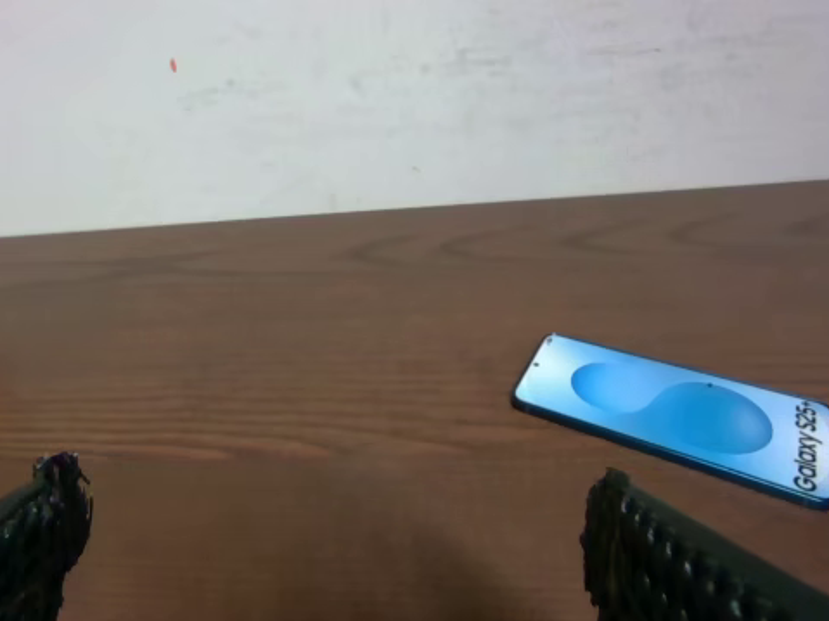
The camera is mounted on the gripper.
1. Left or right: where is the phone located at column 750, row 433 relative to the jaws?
Right
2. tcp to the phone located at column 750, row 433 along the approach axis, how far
16.2 cm
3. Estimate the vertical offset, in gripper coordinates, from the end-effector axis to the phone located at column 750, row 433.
Down 11.3 cm
